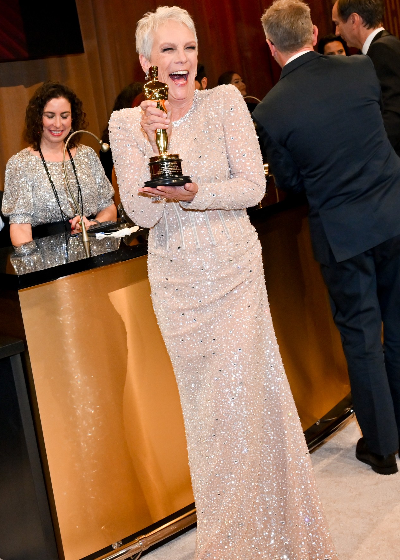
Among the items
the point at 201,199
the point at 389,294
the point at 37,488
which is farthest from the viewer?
the point at 389,294

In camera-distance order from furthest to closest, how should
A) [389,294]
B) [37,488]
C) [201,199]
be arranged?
[389,294]
[37,488]
[201,199]

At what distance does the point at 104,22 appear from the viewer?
6.20m

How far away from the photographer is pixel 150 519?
2.72 metres

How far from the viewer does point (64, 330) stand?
2.50 m

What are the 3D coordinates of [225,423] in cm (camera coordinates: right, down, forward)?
(8, 46, 221)

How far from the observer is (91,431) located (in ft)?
8.37

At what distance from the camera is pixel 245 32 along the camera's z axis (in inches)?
284

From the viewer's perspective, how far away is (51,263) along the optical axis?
255 centimetres

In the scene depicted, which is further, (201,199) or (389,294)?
(389,294)

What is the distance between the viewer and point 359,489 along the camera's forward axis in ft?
9.46

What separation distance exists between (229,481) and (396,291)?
1.16 meters

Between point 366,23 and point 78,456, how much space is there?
97.2 inches

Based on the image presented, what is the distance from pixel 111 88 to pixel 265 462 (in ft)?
15.7

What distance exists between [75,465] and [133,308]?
618 mm

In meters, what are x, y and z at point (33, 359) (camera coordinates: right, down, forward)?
(-0.58, 0.28, 2.44)

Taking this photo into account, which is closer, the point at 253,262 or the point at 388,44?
the point at 253,262

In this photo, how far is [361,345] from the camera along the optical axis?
2.92m

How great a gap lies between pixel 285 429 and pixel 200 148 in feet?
3.12

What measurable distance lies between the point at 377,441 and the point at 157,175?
1685mm

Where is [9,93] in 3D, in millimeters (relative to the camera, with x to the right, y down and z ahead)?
(-1587, -1556, 5799)

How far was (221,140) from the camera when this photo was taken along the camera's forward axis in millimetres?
2163
